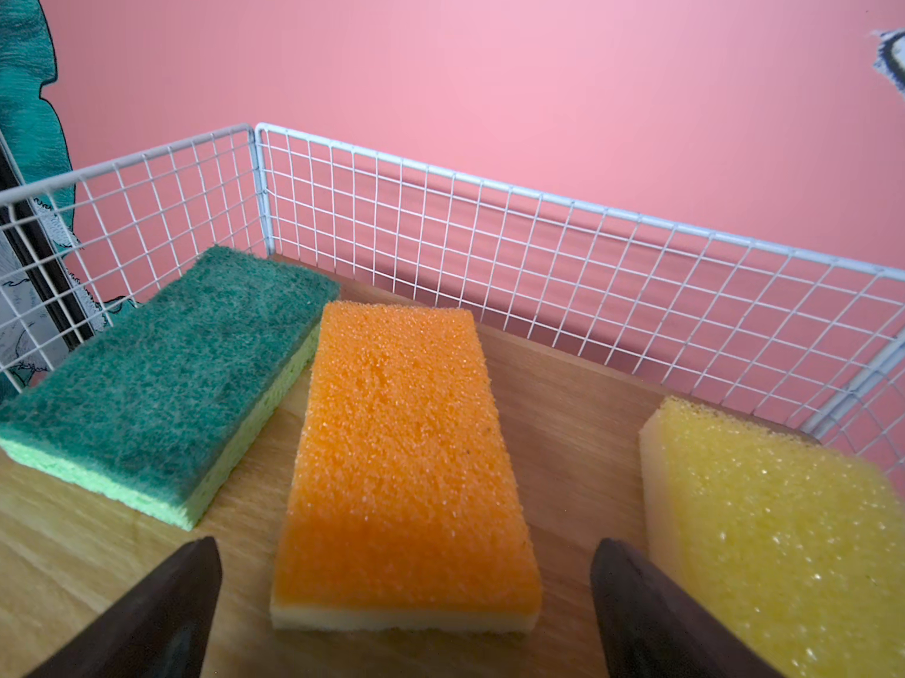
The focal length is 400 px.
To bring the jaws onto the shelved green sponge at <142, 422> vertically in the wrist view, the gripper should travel 0.4 inches up.
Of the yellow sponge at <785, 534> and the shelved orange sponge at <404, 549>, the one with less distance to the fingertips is the shelved orange sponge.
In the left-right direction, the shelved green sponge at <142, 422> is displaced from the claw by 3.2 inches to the left.
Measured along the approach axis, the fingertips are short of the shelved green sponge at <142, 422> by 1.5 inches.
